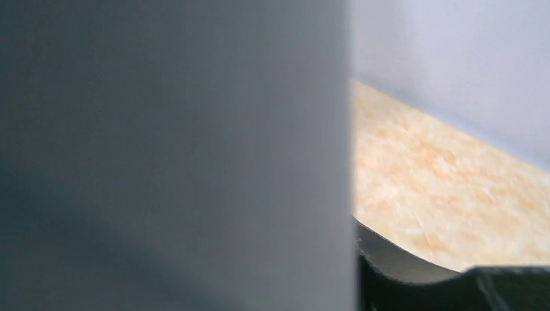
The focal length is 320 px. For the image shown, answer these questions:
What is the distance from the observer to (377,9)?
70.1 centimetres

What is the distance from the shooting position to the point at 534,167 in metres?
0.521

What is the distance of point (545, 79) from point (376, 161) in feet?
0.939

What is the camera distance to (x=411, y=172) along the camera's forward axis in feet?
1.854

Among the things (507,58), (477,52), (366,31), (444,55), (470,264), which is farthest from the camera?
(366,31)

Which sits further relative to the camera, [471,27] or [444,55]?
[444,55]

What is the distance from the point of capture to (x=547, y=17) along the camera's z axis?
43.4cm

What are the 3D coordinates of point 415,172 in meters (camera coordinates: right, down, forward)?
(0.250, 0.030, 0.563)

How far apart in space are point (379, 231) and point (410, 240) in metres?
0.046

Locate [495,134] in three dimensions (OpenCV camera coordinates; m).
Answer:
(0.408, -0.038, 0.579)

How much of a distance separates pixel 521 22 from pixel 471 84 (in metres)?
0.134

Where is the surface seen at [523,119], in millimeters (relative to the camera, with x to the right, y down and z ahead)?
(418, -60, 522)

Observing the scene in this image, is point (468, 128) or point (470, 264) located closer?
point (470, 264)

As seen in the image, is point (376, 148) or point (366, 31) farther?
point (366, 31)

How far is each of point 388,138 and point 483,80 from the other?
0.633ft

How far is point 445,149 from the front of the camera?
59.0 centimetres

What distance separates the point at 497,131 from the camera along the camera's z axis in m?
0.573

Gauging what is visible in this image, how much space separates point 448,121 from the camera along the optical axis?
2.134ft

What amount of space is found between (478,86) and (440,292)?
0.648m

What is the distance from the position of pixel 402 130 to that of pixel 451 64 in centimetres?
15.3

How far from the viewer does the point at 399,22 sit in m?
0.664

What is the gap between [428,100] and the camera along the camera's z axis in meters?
0.683

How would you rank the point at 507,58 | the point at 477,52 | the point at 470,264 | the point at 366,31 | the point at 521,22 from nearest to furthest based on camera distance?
1. the point at 470,264
2. the point at 521,22
3. the point at 507,58
4. the point at 477,52
5. the point at 366,31
